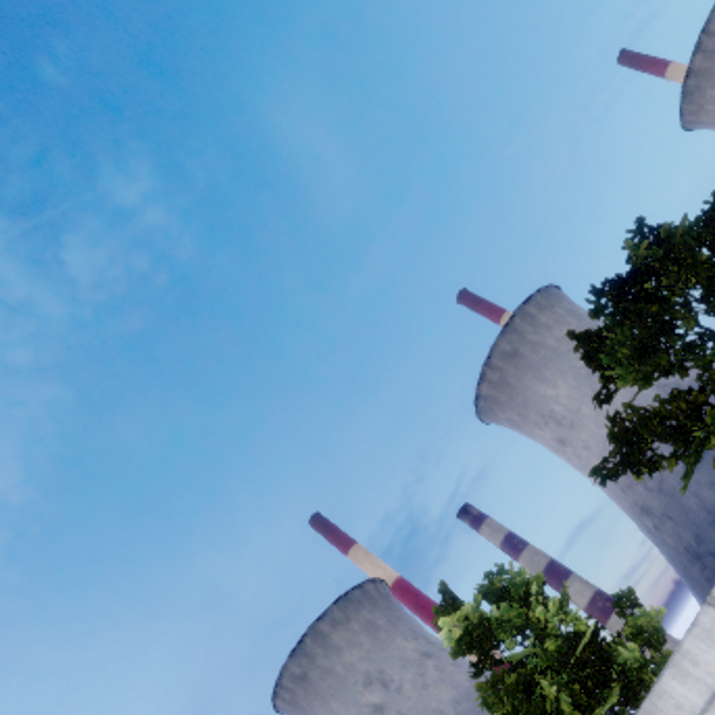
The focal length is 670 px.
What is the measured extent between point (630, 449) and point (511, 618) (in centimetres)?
535

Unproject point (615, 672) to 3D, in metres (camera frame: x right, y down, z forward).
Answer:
(5.75, 6.93, 13.65)

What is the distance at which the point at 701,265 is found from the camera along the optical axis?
1586 cm

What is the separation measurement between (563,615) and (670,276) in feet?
29.0

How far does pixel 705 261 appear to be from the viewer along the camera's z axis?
15798 millimetres

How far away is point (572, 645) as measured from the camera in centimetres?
1469

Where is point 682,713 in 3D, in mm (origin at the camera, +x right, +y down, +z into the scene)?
(6138, 6688, 11439)

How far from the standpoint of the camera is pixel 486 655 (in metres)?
14.9

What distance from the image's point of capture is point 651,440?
16652mm

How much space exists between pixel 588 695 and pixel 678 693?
2.59 m

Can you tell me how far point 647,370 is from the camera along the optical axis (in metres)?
16.7

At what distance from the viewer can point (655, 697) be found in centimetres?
1173

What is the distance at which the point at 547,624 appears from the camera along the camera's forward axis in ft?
47.9

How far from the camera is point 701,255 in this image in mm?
16103

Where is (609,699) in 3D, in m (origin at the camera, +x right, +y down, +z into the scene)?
(5.35, 7.18, 12.99)
